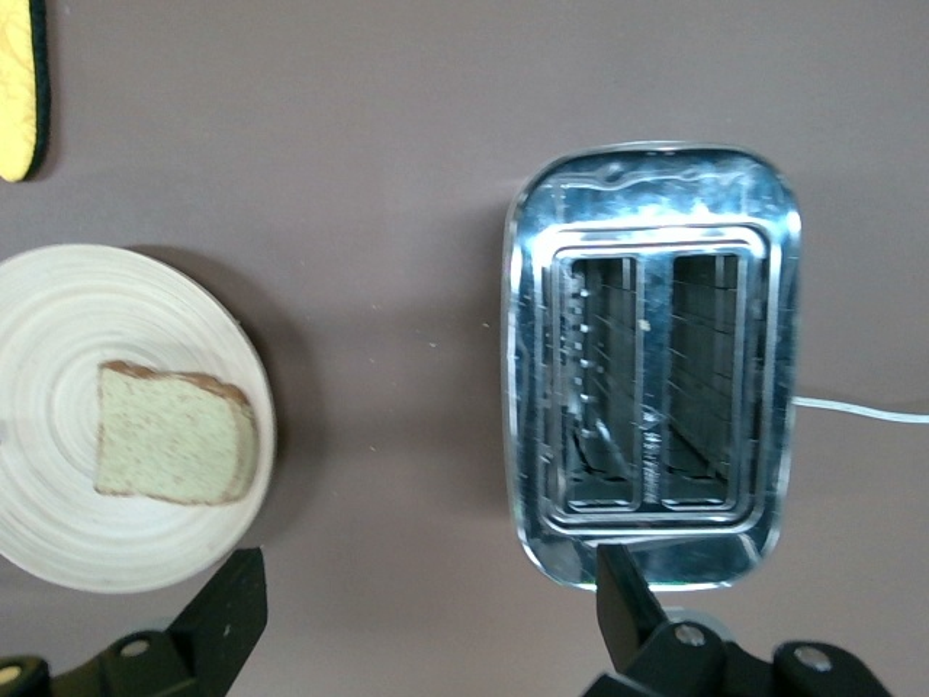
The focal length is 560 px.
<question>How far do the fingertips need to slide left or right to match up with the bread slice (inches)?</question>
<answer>left 9.2</answer>
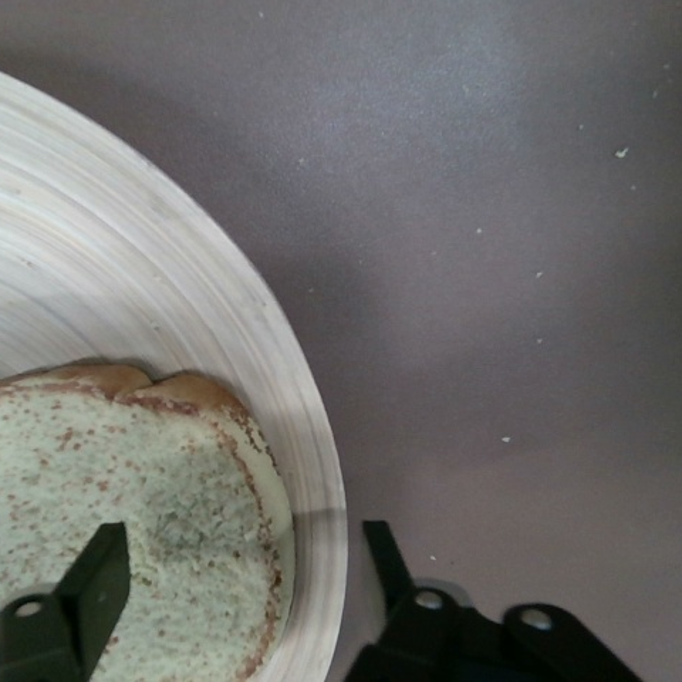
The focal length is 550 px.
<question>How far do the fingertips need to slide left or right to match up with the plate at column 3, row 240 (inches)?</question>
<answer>left 2.8</answer>
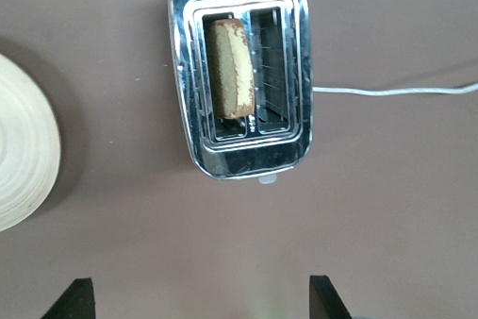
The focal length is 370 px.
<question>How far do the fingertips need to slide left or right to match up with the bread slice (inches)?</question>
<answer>right 0.6</answer>
